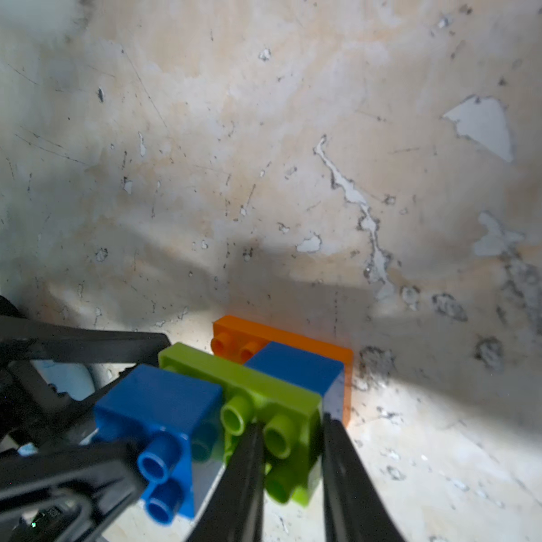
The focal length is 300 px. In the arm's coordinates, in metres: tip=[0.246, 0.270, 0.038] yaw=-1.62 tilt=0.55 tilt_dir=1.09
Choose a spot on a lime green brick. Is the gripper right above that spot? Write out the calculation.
Lime green brick: pixel (255, 389)
Where the gripper would land: (285, 437)
Offset right in the picture ≈ -0.006 m
Offset up in the picture ≈ 0.020 m
Picture right, in the arm's axes = (cos(yaw), sin(yaw)) = (cos(-1.62), sin(-1.62)) = (-0.049, -0.999)
Picture up, in the arm's axes = (-sin(yaw), cos(yaw)) = (0.999, -0.049)
Move = offset right × picture right + offset up × picture up = -0.006 × (-0.049, -0.999) + 0.020 × (0.999, -0.049) = (0.020, 0.005) m
Goal = tip + move = (0.246, 0.270) + (0.020, 0.005) = (0.266, 0.275) m
Distance to move = √(0.020² + 0.005²) = 0.021 m
Lined up (within 0.02 m)? 0.021 ≥ 0.02, so no
